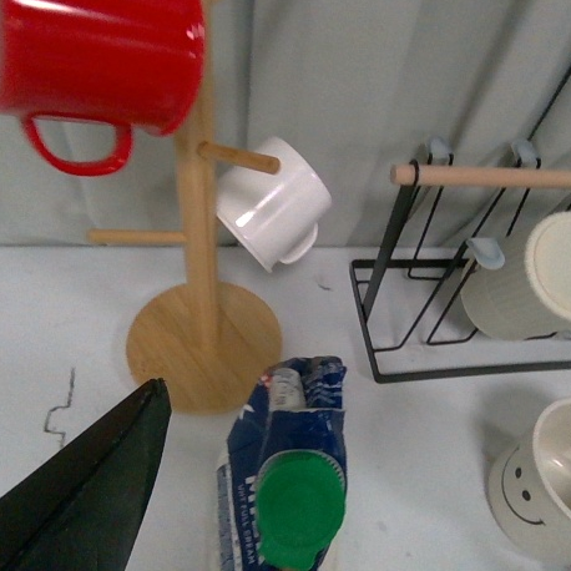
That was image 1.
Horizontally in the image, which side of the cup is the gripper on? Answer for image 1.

right

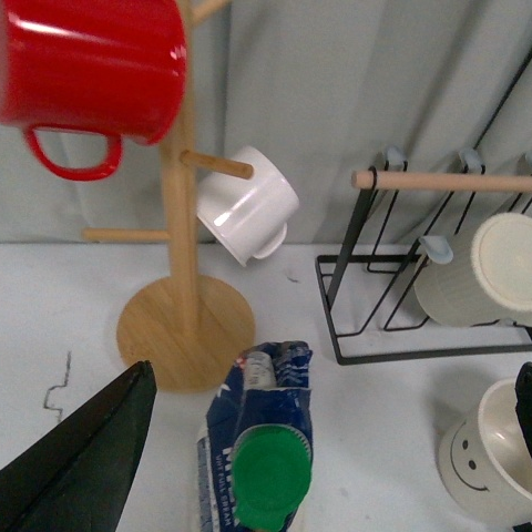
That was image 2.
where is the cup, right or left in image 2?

left

